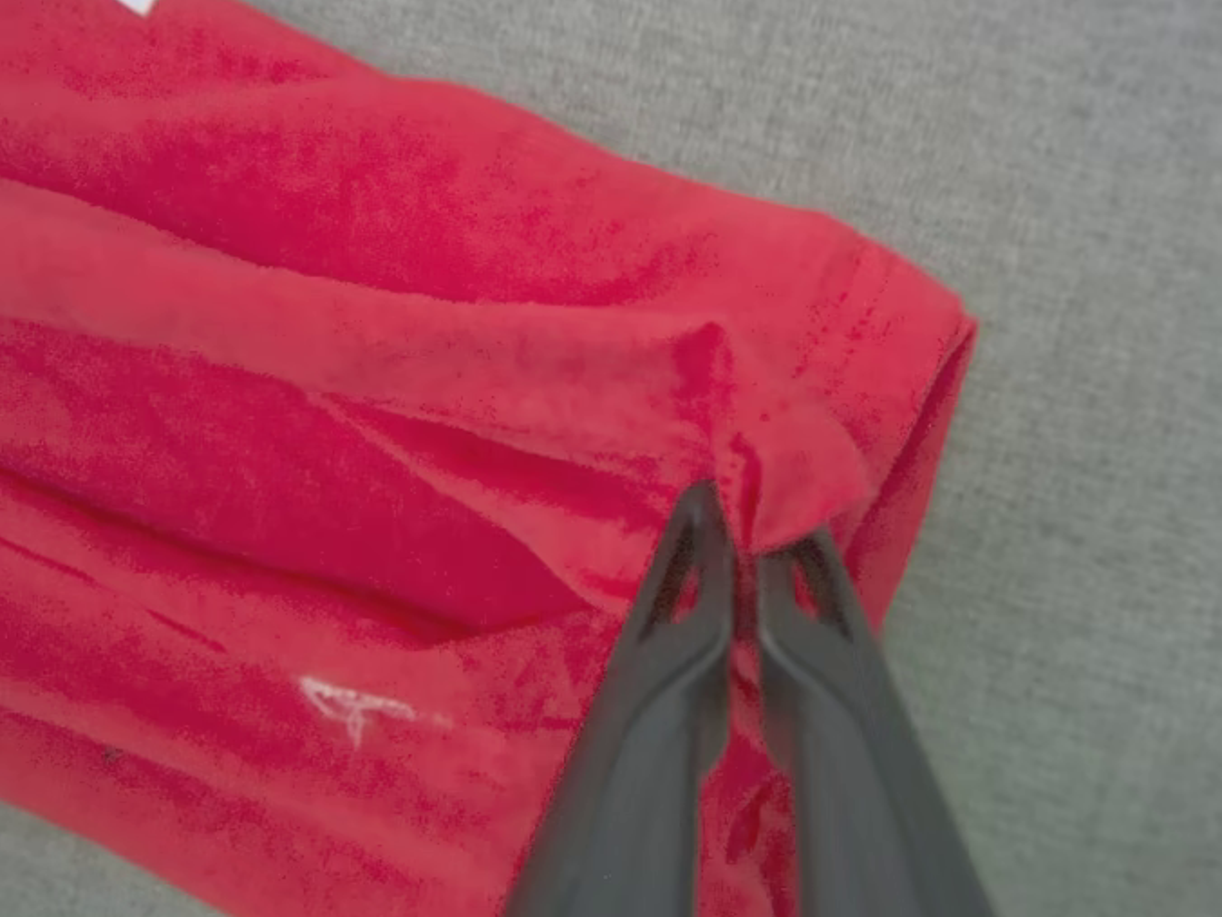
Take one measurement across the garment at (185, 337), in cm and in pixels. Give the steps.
Actual size ~ 14.3 cm
Edge pixels: (5, 797), (304, 36)
Size in the image = sqrt((304 - 5)**2 + (797 - 36)**2) = 818 px
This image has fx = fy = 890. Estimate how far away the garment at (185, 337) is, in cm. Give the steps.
Distance from the camera = focal length * actual size / size in the image = 890 * 14.3 / 818 = 15.6 cm
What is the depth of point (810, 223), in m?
0.141
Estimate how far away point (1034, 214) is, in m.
0.149
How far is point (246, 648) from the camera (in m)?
0.143
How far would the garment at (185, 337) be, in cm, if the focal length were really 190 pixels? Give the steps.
Distance from the camera = focal length * actual size / size in the image = 190 * 14.3 / 818 = 3.3 cm
